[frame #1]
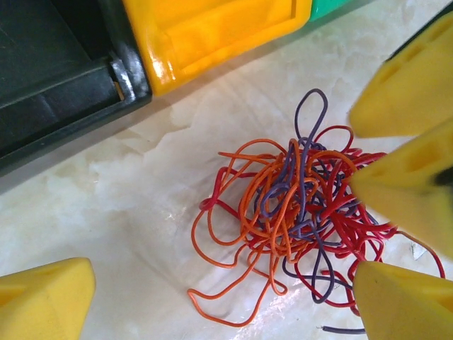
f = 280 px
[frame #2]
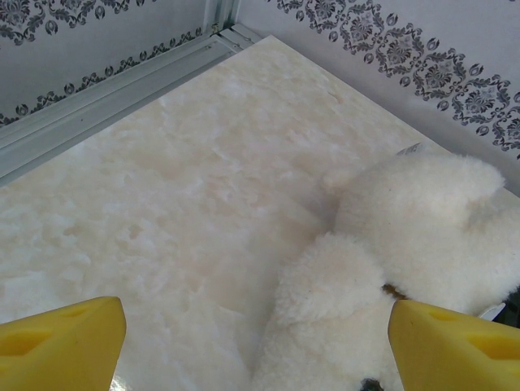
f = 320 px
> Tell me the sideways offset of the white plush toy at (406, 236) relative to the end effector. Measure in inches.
right: 3.9 inches
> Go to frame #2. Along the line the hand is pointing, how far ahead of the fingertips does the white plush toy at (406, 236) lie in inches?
4.4 inches
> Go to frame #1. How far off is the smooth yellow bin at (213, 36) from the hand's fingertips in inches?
4.7 inches
